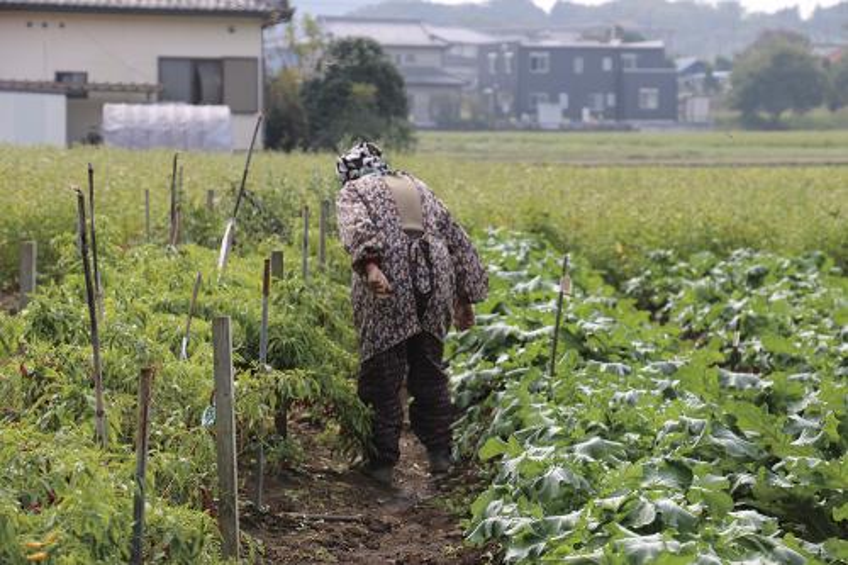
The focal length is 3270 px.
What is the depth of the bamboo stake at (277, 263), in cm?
1637.5
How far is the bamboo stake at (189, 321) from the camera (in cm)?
1236.7
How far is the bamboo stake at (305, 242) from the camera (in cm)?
1693.7
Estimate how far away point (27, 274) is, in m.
14.10
